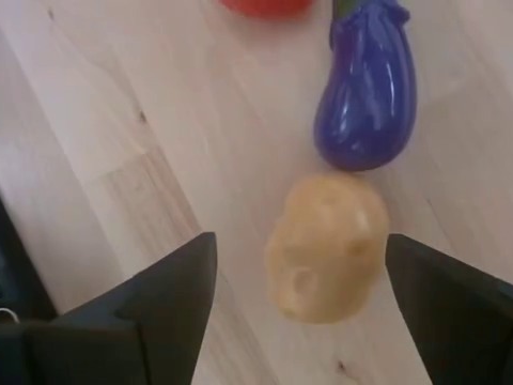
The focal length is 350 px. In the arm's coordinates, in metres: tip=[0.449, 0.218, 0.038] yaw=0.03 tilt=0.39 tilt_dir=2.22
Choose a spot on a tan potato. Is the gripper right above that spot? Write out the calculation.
Tan potato: pixel (326, 260)
Where the gripper would land: (313, 245)
Error right in the image ≈ 0.005 m
Error up in the image ≈ -0.004 m
Image right, in the arm's axes = (cos(yaw), sin(yaw)) = (cos(0.03), sin(0.03)) = (1.000, 0.030)
Image up, in the arm's axes = (-sin(yaw), cos(yaw)) = (-0.030, 1.000)
Move = error right × image right + error up × image up = 0.005 × (1.000, 0.030) + (-0.004) × (-0.030, 1.000) = (0.005, -0.004) m
Target = tip + move = (0.449, 0.218) + (0.005, -0.004) = (0.454, 0.214) m
Length of the move = √(0.005² + (-0.004)²) = 0.006 m
Lined up (within 0.02 m)? 0.006 < 0.02, so yes
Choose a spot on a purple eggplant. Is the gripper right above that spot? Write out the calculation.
Purple eggplant: pixel (370, 96)
Where the gripper would land: (313, 245)
Error right in the image ≈ 0.017 m
Error up in the image ≈ 0.049 m
Image right, in the arm's axes = (cos(yaw), sin(yaw)) = (cos(0.03), sin(0.03)) = (1.000, 0.030)
Image up, in the arm's axes = (-sin(yaw), cos(yaw)) = (-0.030, 1.000)
Move = error right × image right + error up × image up = 0.017 × (1.000, 0.030) + 0.049 × (-0.030, 1.000) = (0.016, 0.050) m
Target = tip + move = (0.449, 0.218) + (0.016, 0.050) = (0.465, 0.268) m
Length of the move = √(0.016² + 0.050²) = 0.052 m
Lined up (within 0.02 m)? 0.052 ≥ 0.02, so no
